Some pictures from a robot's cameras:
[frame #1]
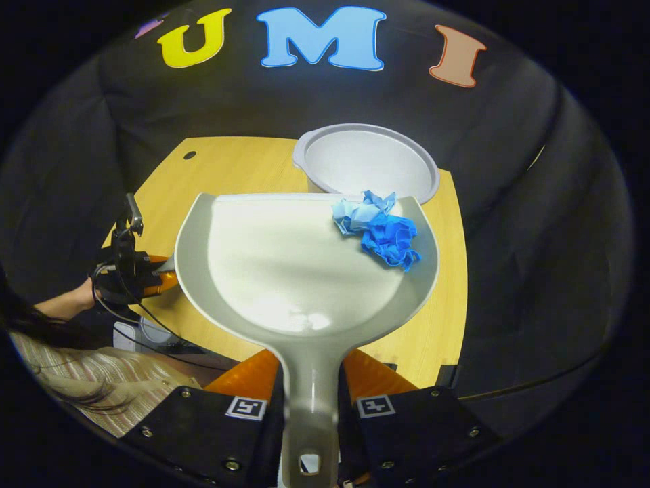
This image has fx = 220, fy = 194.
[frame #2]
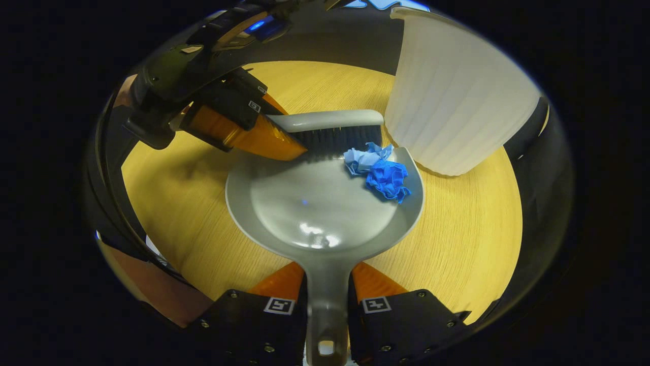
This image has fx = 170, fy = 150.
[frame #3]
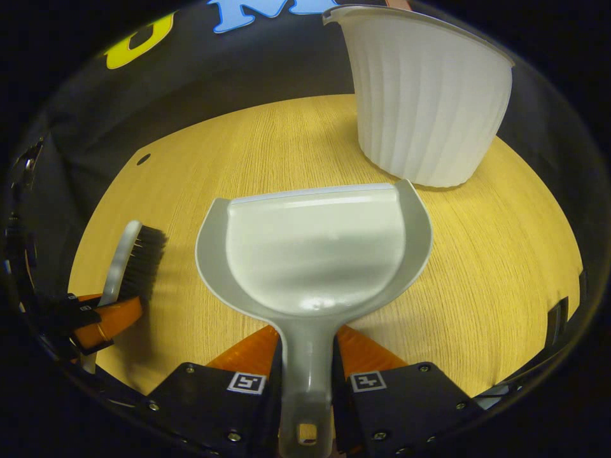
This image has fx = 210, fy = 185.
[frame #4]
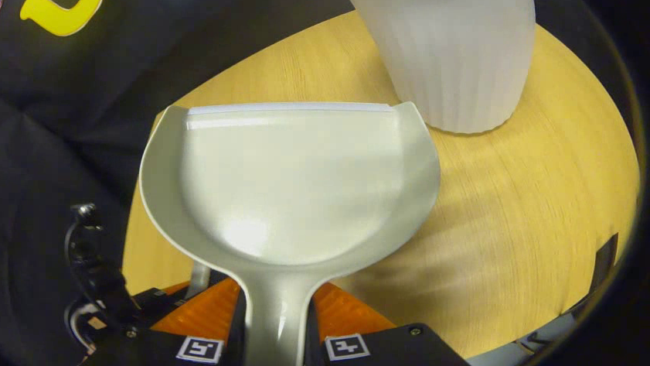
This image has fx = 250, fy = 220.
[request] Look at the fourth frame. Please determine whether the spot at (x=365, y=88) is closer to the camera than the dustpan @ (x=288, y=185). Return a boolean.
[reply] False
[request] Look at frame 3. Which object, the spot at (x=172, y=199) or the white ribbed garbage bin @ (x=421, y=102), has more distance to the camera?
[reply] I'd go with the spot at (x=172, y=199).
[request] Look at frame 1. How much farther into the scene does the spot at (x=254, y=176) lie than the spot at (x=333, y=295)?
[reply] About 467 millimetres.
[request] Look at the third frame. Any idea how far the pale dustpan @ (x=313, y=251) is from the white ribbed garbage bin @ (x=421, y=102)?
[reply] Best guess: 193 millimetres.
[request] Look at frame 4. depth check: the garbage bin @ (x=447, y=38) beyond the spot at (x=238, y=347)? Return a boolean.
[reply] True
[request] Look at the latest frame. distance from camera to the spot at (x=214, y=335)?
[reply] Its depth is about 74 millimetres.
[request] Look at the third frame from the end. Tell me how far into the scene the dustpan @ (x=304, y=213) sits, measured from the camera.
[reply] Estimated at 162 millimetres.
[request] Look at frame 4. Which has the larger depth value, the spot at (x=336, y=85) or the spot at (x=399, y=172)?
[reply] The more distant is the spot at (x=336, y=85).
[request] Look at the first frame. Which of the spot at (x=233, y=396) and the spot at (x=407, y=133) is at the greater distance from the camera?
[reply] The spot at (x=407, y=133) is deeper.
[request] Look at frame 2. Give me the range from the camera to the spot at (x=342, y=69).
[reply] Depth: 372 millimetres.
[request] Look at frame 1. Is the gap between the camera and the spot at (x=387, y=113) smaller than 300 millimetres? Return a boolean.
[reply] False
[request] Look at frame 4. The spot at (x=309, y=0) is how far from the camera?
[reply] About 456 millimetres.
